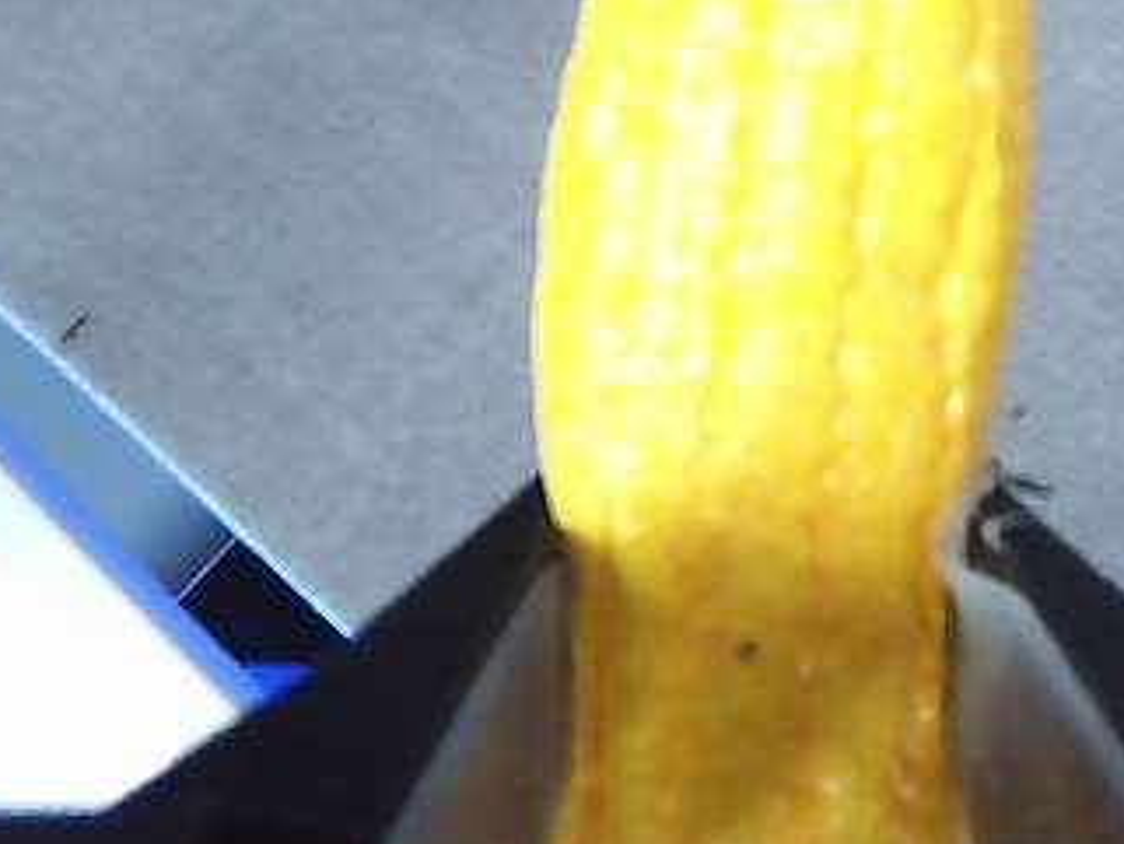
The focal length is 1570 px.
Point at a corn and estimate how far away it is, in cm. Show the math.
Pixel: (789, 131)
Opposite edges: (539, 324), (996, 359)
Span in pixels = √((996 - 539)² + (359 - 324)²) = 458 px
Physical span ≈ 3.4 cm
Depth = focal length · physical span / span in pixels = 1570 · 3.4 / 458 = 11.7 cm
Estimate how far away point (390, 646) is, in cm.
9.7
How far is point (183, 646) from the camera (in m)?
0.38
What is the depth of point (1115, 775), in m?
0.09
